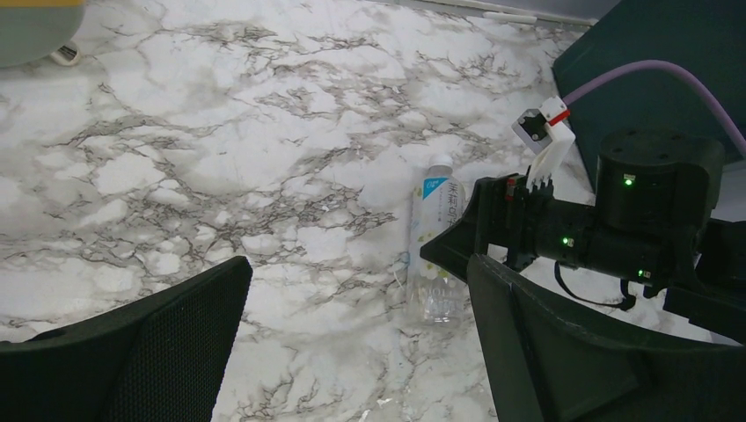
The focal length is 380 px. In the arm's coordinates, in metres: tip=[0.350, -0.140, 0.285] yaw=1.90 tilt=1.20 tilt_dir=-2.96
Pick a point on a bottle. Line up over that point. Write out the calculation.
Bottle: at (436, 290)
Where the gripper would land: (270, 307)
Gap right in the picture ≈ 0.164 m
Gap up in the picture ≈ 0.017 m
Picture right, in the arm's axes = (cos(yaw), sin(yaw)) = (cos(1.90), sin(1.90)) = (-0.323, 0.946)
Picture up, in the arm's axes = (-sin(yaw), cos(yaw)) = (-0.946, -0.323)
Move = gap right * picture right + gap up * picture up = 0.164 * (-0.323, 0.946) + 0.017 * (-0.946, -0.323) = (-0.069, 0.150) m
Target = tip + move = (0.350, -0.140) + (-0.069, 0.150) = (0.281, 0.010) m
Length of the move = sqrt((-0.069)^2 + 0.150^2) = 0.165 m
Lined up already (within 0.02 m)? 0.165 >= 0.02, so no
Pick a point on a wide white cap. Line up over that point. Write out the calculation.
Wide white cap: at (442, 158)
Where the gripper would land: (270, 307)
Gap right in the picture ≈ 0.190 m
Gap up in the picture ≈ 0.182 m
Picture right, in the arm's axes = (cos(yaw), sin(yaw)) = (cos(1.90), sin(1.90)) = (-0.323, 0.946)
Picture up, in the arm's axes = (-sin(yaw), cos(yaw)) = (-0.946, -0.323)
Move = gap right * picture right + gap up * picture up = 0.190 * (-0.323, 0.946) + 0.182 * (-0.946, -0.323) = (-0.234, 0.121) m
Target = tip + move = (0.350, -0.140) + (-0.234, 0.121) = (0.116, -0.019) m
Length of the move = sqrt((-0.234)^2 + 0.121^2) = 0.263 m
Lined up already (within 0.02 m)? 0.263 >= 0.02, so no
